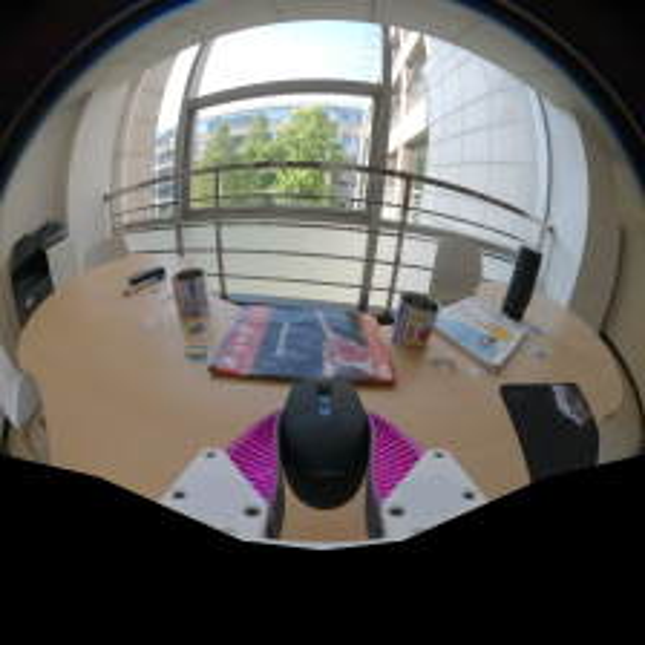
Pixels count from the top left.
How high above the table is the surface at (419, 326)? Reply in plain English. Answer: It's 5.3 centimetres up.
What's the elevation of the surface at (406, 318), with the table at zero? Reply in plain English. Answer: Its height is 5.9 centimetres.
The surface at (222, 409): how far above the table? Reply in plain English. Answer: Its height is 0.0 centimetres.
